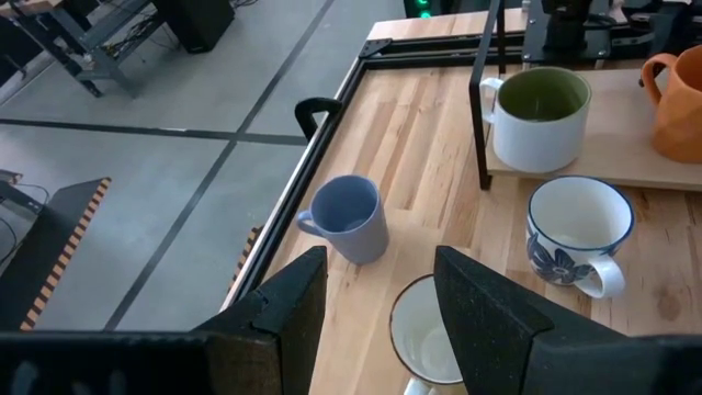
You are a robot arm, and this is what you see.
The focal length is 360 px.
Q: If I put my fingers on the right side of the blue-grey mug at (342, 218), from the camera's view, are they between the blue-grey mug at (342, 218) and the orange mug at (678, 103)?
A: yes
Q: Put a dot at the midpoint of the orange mug at (678, 103) and the blue-grey mug at (342, 218): is the orange mug at (678, 103) to the dot's right or left?
A: right
Q: The white mug at (581, 213) would vanish from the frame earliest under a pan in which direction, right or left?
A: left
Q: If this photo were flipped upside down, would the white mug at (581, 213) appear above the orange mug at (678, 103)?
A: yes
